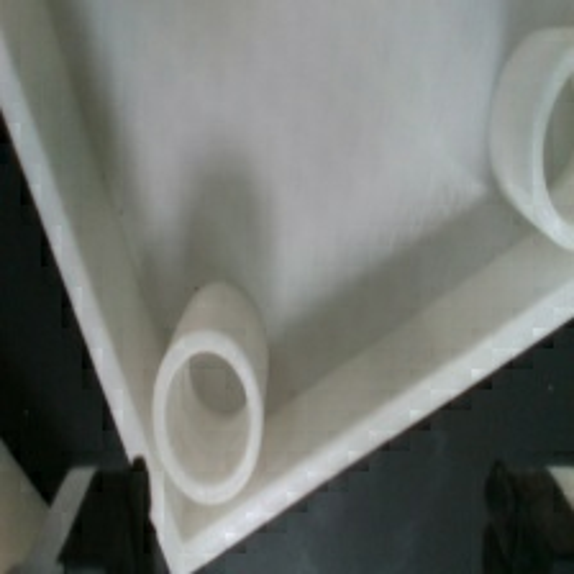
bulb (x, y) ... no bulb in view
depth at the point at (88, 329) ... 116 mm
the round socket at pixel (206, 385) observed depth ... 145 mm
